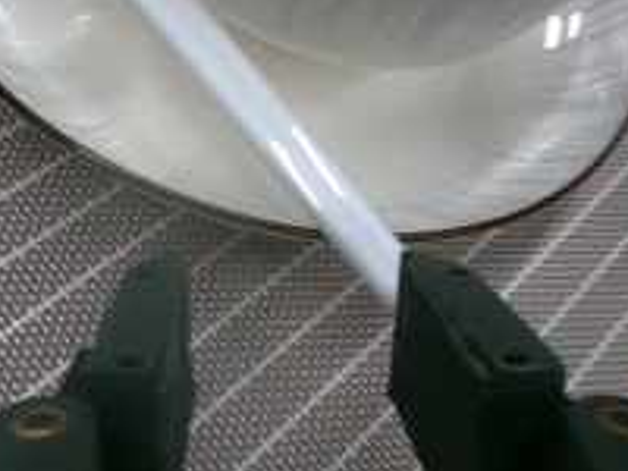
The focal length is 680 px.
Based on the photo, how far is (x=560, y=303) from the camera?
7.00 inches

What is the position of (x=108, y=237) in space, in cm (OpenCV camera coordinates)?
(-4.5, 0.0, 14.5)

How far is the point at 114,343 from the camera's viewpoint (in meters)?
0.074

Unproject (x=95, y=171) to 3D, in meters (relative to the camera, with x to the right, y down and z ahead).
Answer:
(-0.049, -0.015, 0.150)

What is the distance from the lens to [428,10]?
0.117 metres

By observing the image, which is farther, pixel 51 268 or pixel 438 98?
pixel 438 98

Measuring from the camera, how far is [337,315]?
0.155 m

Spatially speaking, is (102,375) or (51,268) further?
(51,268)

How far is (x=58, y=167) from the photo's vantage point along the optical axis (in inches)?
5.79

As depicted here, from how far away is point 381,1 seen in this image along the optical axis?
0.115m

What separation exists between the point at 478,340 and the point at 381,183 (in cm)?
8.6

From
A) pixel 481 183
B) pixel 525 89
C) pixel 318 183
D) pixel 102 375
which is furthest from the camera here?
pixel 525 89

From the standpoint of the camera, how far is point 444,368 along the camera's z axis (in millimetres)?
84

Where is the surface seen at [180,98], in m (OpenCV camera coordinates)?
(-0.031, -0.032, 0.156)

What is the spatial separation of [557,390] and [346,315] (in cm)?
8.4

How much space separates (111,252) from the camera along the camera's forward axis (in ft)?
0.470

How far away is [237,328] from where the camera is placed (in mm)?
146

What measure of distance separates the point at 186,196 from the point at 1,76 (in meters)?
0.041

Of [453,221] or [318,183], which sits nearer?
[318,183]

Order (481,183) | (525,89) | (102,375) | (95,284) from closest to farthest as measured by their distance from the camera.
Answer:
(102,375) < (95,284) < (481,183) < (525,89)

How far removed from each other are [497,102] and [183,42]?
9.1 cm

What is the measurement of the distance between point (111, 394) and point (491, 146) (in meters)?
0.128

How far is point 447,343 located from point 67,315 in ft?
0.276
